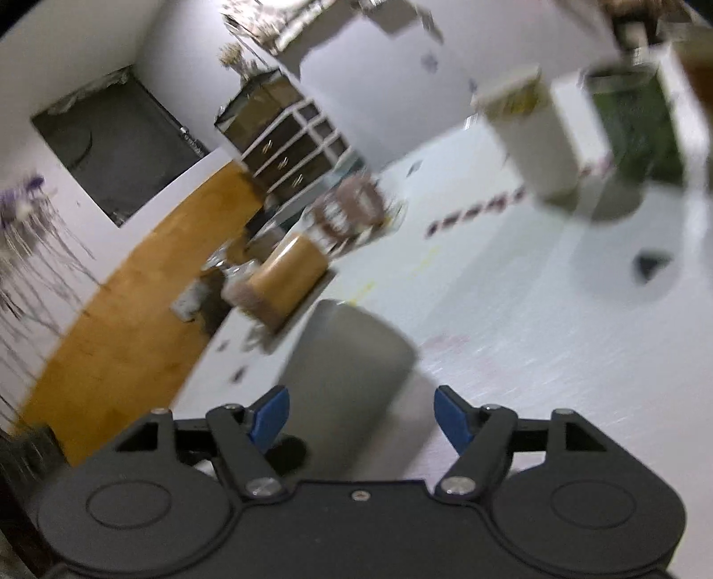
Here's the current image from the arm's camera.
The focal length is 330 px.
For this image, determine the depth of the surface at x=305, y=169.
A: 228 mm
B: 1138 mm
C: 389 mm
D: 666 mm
B
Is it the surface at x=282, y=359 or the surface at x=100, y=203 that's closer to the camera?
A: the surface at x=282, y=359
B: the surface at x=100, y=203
A
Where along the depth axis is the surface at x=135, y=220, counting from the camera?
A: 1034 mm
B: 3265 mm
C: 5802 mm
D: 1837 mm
A
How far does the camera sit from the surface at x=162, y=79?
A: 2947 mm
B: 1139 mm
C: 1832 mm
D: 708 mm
B
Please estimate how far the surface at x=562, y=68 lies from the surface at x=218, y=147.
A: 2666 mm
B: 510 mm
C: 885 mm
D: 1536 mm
D
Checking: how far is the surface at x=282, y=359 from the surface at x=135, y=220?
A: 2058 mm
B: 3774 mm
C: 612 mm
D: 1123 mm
D
